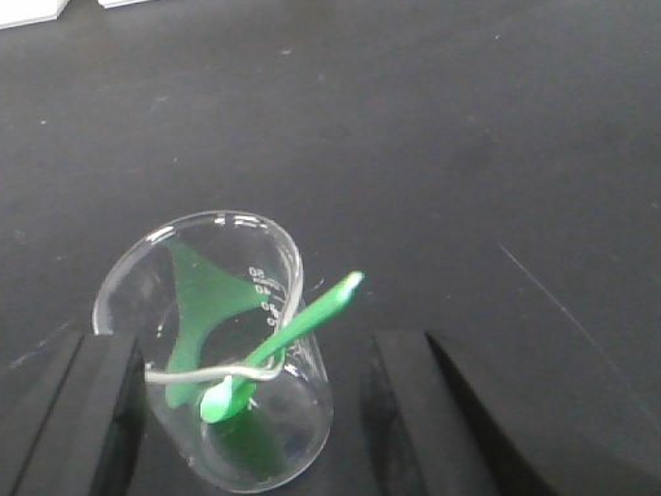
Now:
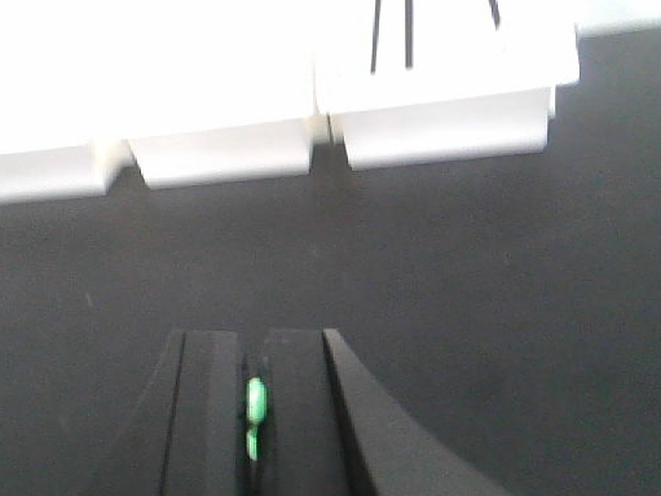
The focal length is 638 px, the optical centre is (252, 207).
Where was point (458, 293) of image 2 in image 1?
[443, 76]
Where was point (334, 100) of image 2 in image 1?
out of view
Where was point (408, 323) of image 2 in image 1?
[388, 110]
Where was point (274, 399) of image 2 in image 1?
on the gripper
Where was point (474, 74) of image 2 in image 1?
out of view
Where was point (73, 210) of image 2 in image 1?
[20, 40]
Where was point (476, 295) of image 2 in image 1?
[463, 76]
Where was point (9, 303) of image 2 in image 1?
out of view
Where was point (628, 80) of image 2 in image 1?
out of view
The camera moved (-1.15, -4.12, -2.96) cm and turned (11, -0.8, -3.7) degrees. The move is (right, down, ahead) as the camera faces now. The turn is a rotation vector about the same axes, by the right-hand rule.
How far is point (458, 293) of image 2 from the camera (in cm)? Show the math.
In image 1: (443, 76)
Lens distortion: small
Without the rotation = (443, 76) rotated by (-11, 0.8, 3.7) degrees = (453, 213)
Shift in y = 213 - 293 = -80 px
Pixels from centre = 213 - 207 = 6 px
Depth = (focal length × move down - pixels from centre × move ahead) / shift = (638 × (-4.12) - 6 × (-2.96)) / (-80) = (-2628.56 - (-17.76)) / (-80) = -2610.8 / (-80) = 32.6 cm
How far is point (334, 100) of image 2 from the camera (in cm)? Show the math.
In image 1: out of view, so can't triangulate
Depth ≈ 41.6 cm
